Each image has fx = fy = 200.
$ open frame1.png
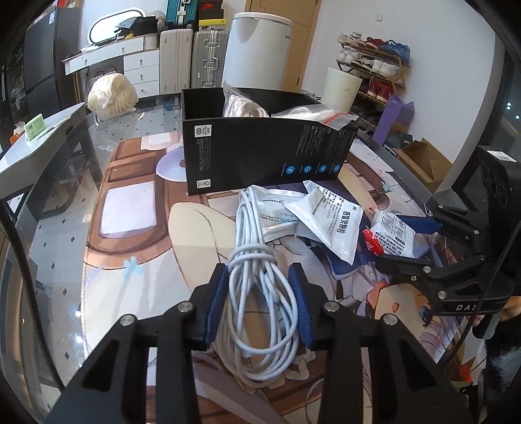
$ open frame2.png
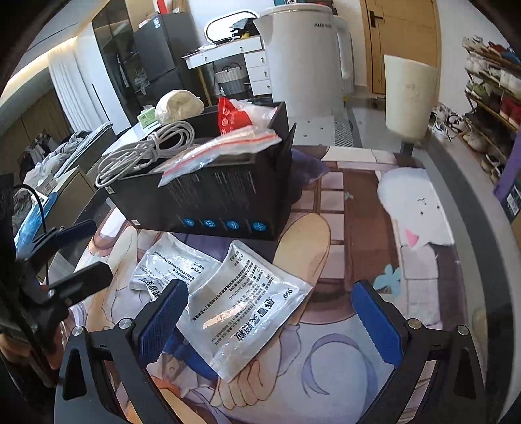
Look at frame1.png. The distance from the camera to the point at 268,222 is 159 mm.
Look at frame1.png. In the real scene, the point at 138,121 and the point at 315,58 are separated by 2553 mm, point to point.
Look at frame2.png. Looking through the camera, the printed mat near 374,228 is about 149 mm away.
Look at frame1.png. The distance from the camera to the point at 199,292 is 81 mm.
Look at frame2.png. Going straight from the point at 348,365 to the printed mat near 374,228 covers 107 mm.
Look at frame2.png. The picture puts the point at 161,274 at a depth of 147 mm.
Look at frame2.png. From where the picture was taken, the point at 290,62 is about 245 mm away.
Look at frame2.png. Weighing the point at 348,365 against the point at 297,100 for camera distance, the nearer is the point at 348,365.
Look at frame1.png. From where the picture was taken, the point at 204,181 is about 170 mm away.
